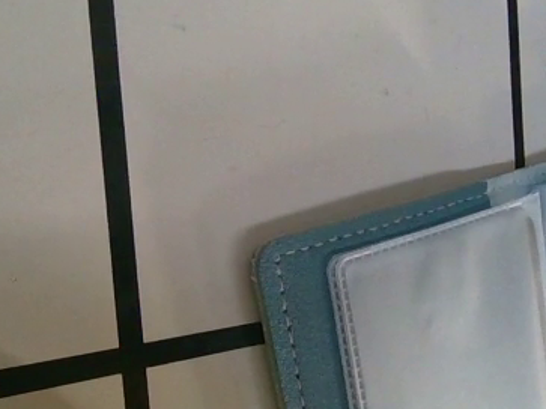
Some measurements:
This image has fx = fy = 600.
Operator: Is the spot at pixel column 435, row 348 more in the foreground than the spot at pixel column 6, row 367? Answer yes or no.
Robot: no
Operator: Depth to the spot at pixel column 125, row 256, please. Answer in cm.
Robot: 9.0
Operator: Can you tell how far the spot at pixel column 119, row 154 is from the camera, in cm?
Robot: 9.1
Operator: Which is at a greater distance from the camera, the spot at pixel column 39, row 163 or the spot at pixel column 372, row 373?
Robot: spot at pixel column 372, row 373
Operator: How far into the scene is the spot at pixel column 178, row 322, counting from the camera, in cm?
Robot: 9.4
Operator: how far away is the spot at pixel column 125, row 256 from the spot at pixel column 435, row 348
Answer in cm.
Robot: 6.4
